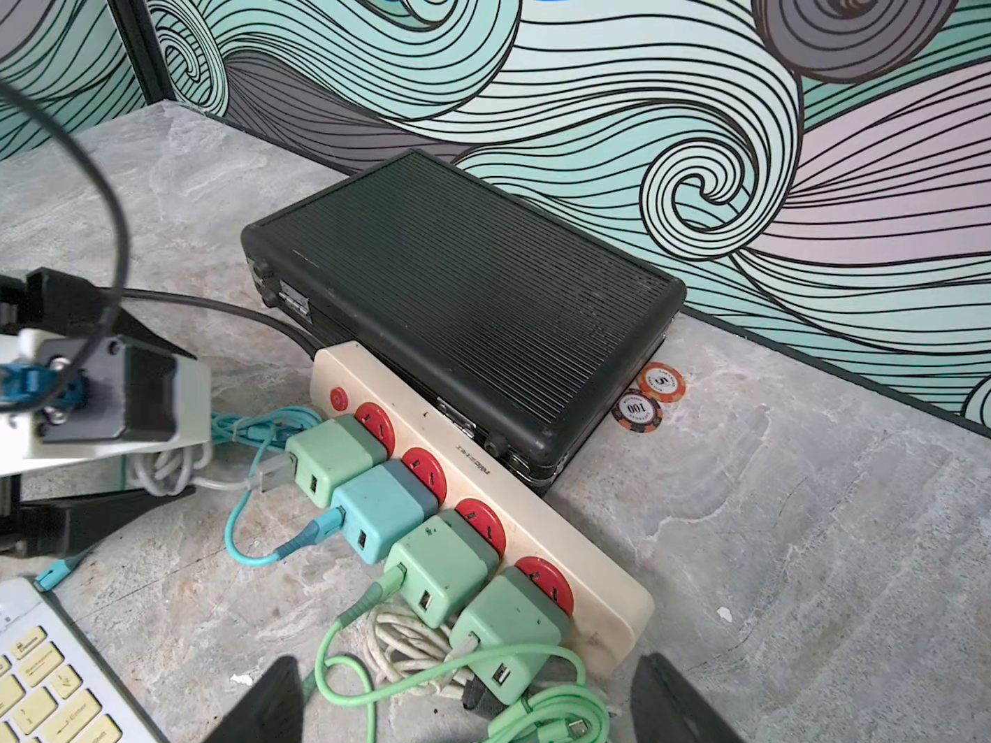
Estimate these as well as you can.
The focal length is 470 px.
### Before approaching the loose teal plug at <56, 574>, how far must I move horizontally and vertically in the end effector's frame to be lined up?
Aligning the claw with the loose teal plug at <56, 574> in the gripper's frame takes 22.3 cm to the left and 10.1 cm down.

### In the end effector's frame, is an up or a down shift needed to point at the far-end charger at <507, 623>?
To aim directly at the far-end charger at <507, 623>, the end effector must shift, in its own frame, down.

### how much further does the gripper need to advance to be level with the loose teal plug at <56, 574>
The loose teal plug at <56, 574> is 13.0 cm ahead.

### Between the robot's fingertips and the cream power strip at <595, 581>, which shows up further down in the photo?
In the photo, the robot's fingertips appear further down.

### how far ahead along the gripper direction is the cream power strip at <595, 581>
It's 11.8 cm.

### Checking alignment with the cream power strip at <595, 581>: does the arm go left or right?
I'd say right.

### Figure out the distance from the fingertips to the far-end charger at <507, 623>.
Around 13.4 cm, I'd say.

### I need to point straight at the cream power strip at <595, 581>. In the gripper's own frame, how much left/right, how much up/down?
The alignment correction needed for the cream power strip at <595, 581> in the gripper's own frame is 6.8 cm to the right and 9.0 cm down.

